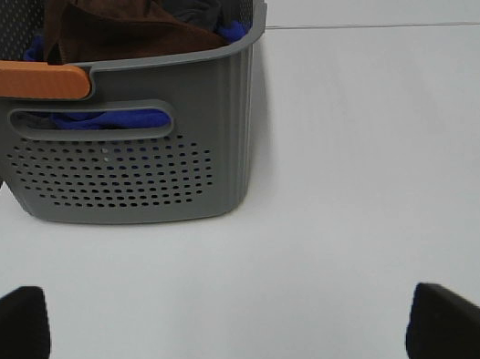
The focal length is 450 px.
Q1. Would the orange handle located at (12, 78) have to move rightward in the picture to reach its centre?
A1. Yes.

Q2. A puck slides from the grey perforated basket located at (130, 174) horizontally toward the left border of the image. Will it go over the image's central vertical line?
A2. No.

